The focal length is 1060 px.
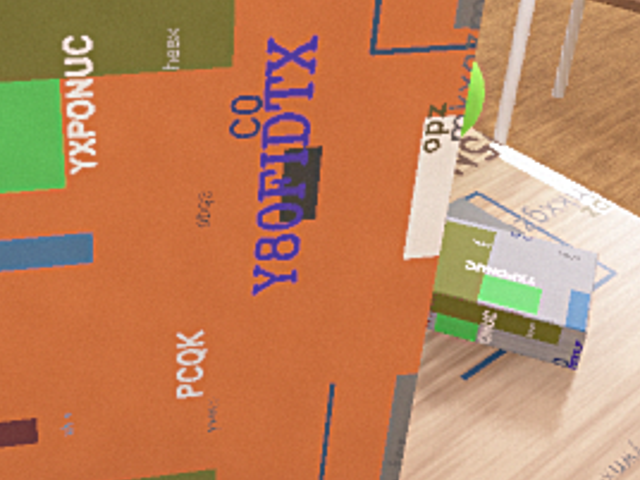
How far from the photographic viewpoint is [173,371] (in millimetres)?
273

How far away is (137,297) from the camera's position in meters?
0.254

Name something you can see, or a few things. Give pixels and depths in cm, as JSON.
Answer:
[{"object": "box", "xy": [3, 237], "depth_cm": 23.3}]

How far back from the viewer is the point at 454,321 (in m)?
0.566

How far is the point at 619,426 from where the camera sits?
1.752 feet
